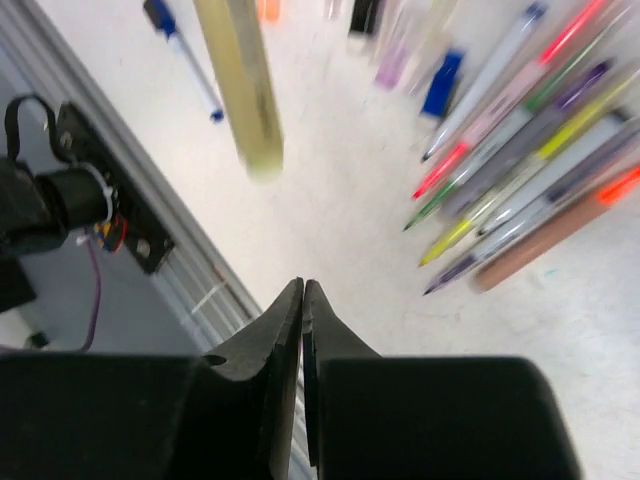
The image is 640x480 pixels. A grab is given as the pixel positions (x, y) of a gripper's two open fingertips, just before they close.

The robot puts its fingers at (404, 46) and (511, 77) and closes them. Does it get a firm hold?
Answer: No

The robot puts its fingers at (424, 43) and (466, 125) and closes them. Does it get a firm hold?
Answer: No

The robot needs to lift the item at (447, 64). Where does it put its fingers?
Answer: [[416, 76], [477, 93]]

